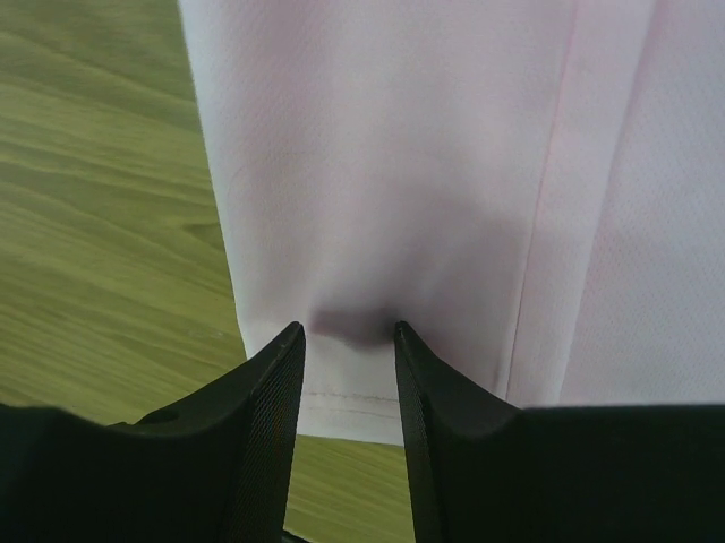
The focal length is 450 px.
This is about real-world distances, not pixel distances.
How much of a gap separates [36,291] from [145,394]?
7.1cm

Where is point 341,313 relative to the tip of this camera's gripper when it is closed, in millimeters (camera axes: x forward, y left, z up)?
(11, 3, 5)

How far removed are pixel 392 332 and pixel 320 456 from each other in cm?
8.5

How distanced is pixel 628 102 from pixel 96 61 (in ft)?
0.497

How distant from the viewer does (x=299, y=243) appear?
0.151 meters

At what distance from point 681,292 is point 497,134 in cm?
6.8

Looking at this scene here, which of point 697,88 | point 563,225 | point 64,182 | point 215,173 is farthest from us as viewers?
point 64,182

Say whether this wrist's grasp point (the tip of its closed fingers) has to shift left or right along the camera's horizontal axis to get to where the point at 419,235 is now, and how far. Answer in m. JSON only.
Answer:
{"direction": "right", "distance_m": 0.023}

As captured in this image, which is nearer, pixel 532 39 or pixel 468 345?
pixel 532 39

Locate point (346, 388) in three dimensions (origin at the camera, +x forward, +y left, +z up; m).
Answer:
(0.178, 0.008, -0.046)

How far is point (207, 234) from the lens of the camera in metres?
0.158

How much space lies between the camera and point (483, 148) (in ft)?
0.398

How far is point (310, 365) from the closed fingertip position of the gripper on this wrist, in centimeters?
3.5

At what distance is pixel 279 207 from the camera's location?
146 millimetres

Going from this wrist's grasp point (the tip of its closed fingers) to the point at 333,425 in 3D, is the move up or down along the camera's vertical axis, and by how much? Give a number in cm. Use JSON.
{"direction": "down", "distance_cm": 4.5}

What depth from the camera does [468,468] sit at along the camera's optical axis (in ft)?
0.165

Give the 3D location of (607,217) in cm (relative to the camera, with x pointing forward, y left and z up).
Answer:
(11.9, -6.5, 1.5)

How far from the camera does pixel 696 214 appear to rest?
0.369ft

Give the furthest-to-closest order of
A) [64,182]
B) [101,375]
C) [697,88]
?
[101,375], [64,182], [697,88]

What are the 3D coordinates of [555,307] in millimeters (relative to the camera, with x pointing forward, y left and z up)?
(135, -58, -10)

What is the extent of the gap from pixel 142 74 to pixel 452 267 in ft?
0.368

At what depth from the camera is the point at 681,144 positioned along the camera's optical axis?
0.106 m

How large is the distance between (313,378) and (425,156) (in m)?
0.100

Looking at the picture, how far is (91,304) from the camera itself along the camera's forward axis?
20.1 cm

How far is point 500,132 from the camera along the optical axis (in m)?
0.118

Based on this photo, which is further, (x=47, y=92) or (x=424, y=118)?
(x=47, y=92)
